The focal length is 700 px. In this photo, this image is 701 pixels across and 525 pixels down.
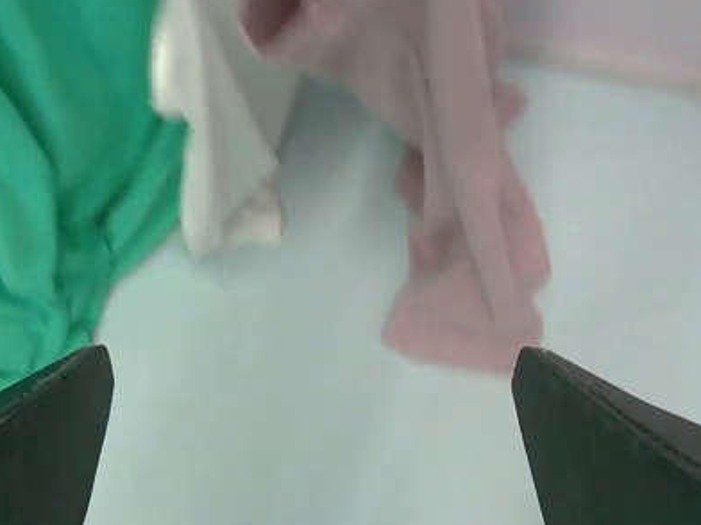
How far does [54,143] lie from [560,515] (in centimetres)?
41.3

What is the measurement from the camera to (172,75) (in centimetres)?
35.0

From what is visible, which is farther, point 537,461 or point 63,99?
point 63,99

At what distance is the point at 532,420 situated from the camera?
0.466ft

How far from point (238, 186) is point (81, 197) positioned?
0.118 meters

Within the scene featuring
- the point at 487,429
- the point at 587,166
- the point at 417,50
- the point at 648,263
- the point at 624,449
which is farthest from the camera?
the point at 587,166

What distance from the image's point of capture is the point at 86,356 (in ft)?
0.440

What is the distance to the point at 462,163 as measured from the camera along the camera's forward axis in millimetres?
340

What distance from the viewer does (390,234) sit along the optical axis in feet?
1.843

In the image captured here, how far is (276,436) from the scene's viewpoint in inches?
18.97

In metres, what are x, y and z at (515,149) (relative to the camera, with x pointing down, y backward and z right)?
(-0.096, -0.600, 0.139)

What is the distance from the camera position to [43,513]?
0.110 m

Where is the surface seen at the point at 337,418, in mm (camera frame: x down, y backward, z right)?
(109, -487, -10)

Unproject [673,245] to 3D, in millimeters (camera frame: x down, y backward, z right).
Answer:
(-13, -546, 247)

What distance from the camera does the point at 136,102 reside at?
484 millimetres

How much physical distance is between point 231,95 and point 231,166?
7.1 cm

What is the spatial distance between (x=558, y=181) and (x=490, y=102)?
0.905ft

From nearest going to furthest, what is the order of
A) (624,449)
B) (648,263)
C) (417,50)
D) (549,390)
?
(624,449) → (549,390) → (417,50) → (648,263)

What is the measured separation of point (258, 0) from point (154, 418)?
0.309m

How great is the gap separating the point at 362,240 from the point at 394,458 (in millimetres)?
176

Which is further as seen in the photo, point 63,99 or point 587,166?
point 587,166

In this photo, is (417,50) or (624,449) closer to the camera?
(624,449)

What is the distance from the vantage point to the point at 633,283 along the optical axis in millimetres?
531
